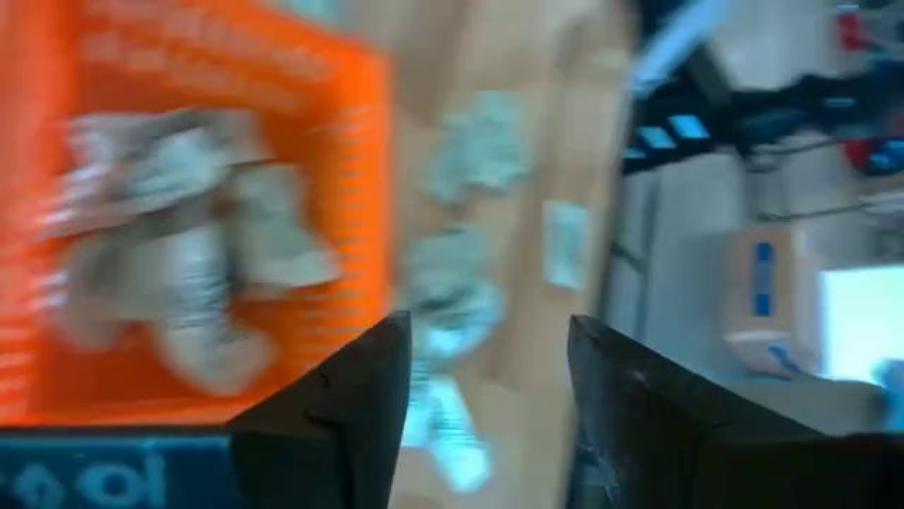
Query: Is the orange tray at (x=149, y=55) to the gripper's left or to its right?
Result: It's left for the orange tray at (x=149, y=55).
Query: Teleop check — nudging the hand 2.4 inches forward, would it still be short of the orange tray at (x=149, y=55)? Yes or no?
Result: yes
